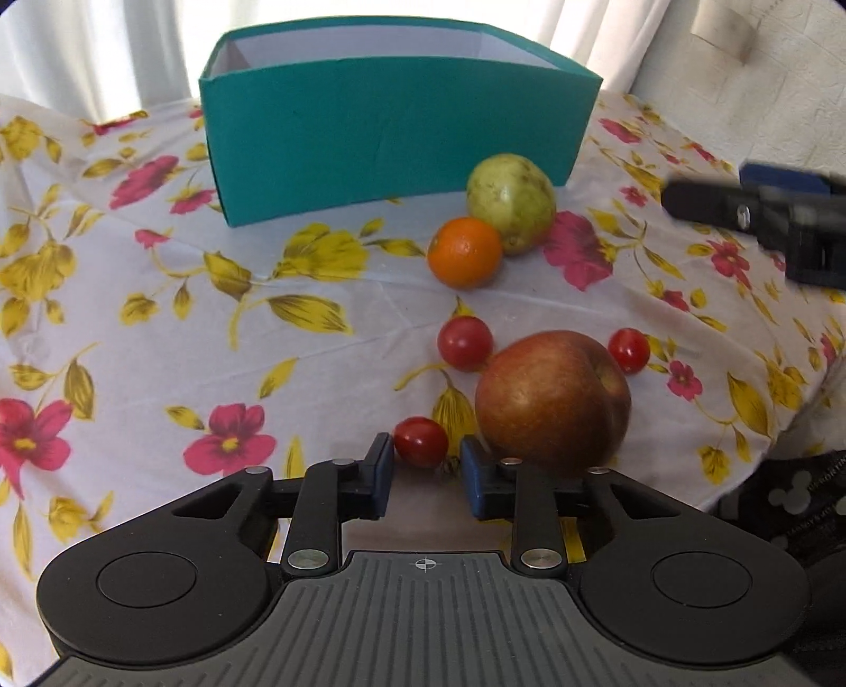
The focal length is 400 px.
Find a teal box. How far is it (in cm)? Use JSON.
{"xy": [336, 110], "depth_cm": 19.8}
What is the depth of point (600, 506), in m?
0.07
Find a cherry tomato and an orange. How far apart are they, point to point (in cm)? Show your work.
Cherry tomato: pixel (465, 340), depth ≈ 18.4 cm
Orange: pixel (465, 251), depth ≈ 20.2 cm
Gap in the image plane ≈ 4.7 cm
Depth gap = 20.2 − 18.4 = 1.8 cm
Distance = √(gap in the image plane² + depth gap²) = √(4.7² + 1.8²) = 5.0 cm
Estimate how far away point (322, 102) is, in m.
0.19
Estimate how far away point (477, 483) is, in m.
0.10
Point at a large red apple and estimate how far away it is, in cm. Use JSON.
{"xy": [553, 399], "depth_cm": 13.3}
